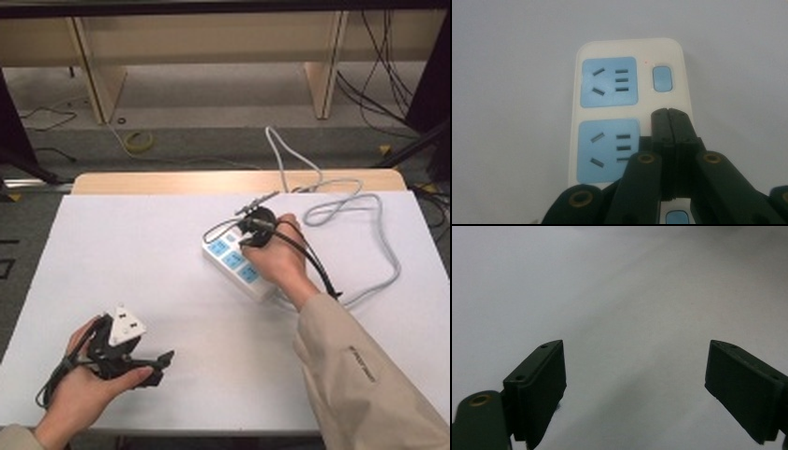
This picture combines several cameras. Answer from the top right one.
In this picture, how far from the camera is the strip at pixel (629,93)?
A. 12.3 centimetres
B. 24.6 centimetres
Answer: A
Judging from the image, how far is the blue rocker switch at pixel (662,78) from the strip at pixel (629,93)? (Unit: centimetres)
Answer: 2.3 centimetres
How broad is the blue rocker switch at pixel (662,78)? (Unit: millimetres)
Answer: 12 millimetres
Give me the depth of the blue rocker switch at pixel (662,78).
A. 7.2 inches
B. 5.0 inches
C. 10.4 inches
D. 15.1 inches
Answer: B
